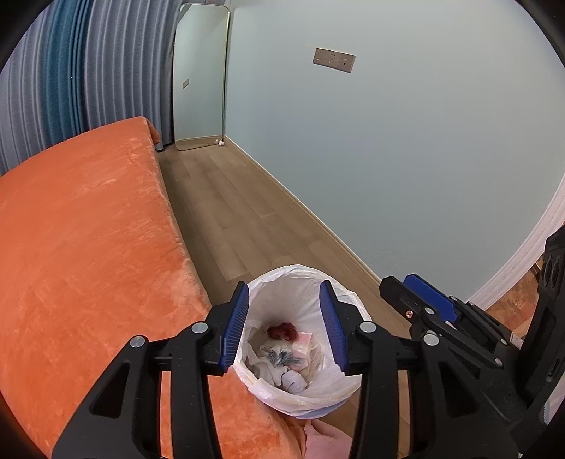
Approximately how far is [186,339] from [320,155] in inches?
44.60

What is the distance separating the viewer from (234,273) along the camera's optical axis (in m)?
0.973

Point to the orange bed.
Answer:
(81, 247)

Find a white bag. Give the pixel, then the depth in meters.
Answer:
[339,395], 0.239 meters

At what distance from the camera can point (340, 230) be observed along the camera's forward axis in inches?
45.05

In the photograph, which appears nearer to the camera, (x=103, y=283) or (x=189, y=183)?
(x=103, y=283)

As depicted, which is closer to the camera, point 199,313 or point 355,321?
point 355,321

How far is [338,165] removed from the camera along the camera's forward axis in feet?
3.332

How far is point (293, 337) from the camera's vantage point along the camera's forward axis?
49.0 centimetres

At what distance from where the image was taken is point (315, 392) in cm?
31.0

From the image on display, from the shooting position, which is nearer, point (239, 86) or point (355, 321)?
point (355, 321)

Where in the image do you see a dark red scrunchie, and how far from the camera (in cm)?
(283, 331), 49.1 cm

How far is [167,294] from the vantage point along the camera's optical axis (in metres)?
0.344

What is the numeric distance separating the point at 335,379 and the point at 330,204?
0.935 meters

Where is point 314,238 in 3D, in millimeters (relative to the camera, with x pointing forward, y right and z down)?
(1235, 177, 51)

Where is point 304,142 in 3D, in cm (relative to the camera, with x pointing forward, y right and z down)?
(114.7, 12.0, -48.8)

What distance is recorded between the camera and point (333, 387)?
0.286 metres

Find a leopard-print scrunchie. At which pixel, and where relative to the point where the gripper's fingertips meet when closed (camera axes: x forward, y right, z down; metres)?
(283, 359), offset (0.302, -0.001, 0.261)

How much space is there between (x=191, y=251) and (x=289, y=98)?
101.0 centimetres

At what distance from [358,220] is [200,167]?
1.247m

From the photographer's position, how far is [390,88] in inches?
25.69
